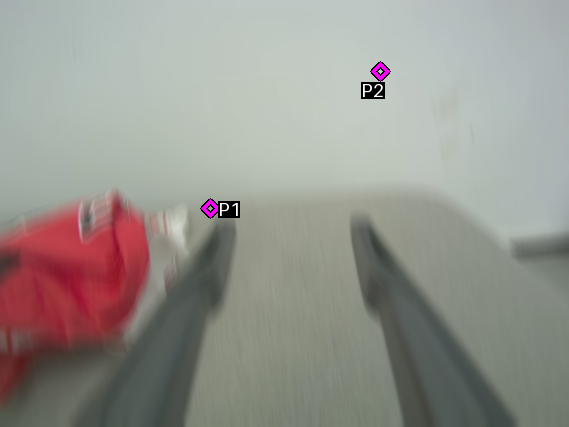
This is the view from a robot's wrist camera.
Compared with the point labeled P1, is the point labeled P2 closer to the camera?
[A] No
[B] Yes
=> [A] No
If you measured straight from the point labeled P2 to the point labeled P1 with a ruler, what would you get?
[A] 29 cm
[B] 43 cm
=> [B] 43 cm
